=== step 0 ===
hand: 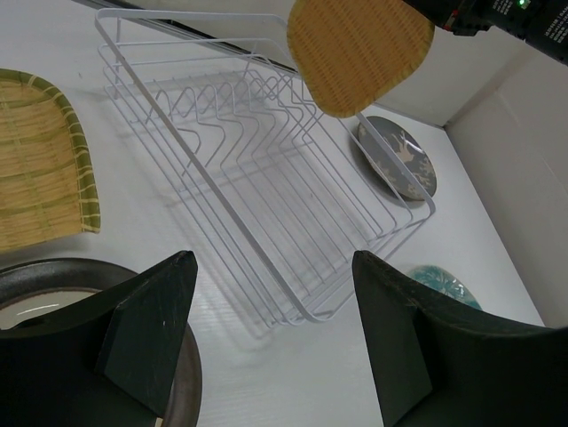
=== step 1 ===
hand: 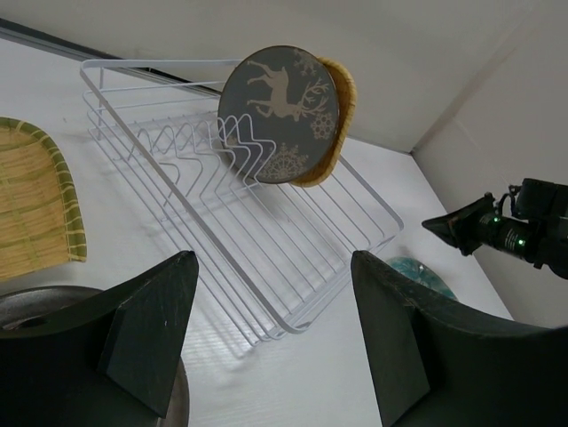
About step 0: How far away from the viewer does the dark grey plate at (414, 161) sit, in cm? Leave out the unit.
75.7
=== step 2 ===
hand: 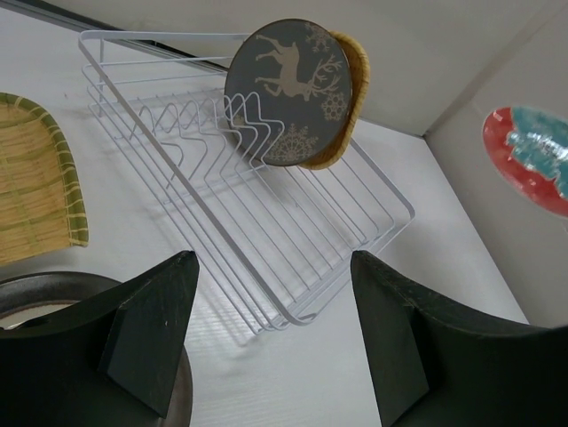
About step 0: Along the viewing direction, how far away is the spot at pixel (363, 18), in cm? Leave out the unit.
44.4
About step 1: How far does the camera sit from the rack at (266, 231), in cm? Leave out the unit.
54.7
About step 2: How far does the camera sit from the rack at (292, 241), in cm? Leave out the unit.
52.4
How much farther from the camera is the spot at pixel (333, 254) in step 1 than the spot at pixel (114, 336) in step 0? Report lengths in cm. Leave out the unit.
51.6
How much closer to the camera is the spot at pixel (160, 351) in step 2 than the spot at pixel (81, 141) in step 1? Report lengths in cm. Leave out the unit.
36.7
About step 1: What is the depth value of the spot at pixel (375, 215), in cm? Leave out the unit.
73.1
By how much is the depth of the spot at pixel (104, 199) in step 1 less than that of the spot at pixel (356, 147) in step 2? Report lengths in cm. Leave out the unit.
18.9
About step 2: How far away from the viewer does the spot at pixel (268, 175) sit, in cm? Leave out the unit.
58.0
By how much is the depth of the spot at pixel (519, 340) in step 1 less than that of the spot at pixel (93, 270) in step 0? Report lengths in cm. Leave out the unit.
27.4
